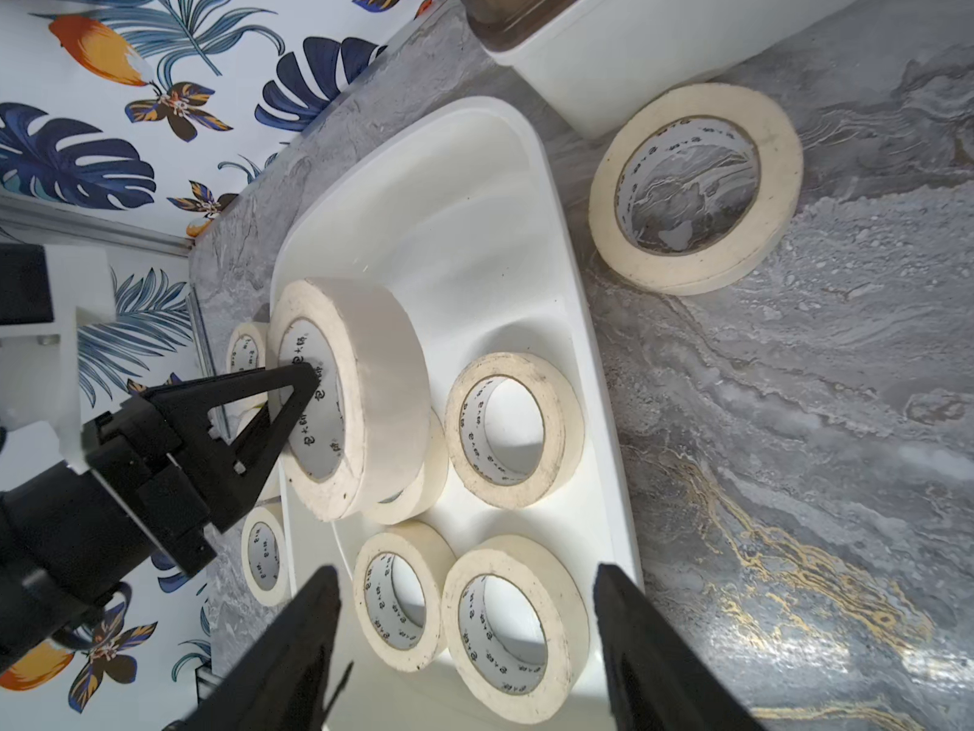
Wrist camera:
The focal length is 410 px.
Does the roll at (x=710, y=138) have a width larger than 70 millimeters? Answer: Yes.
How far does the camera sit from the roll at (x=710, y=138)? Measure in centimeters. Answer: Close to 26.7 centimeters.
